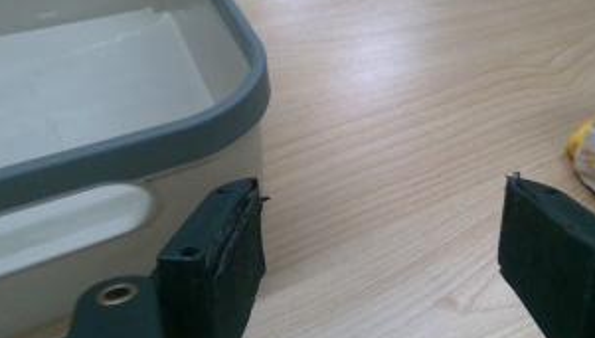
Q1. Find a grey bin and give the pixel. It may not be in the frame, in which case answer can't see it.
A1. 117,155

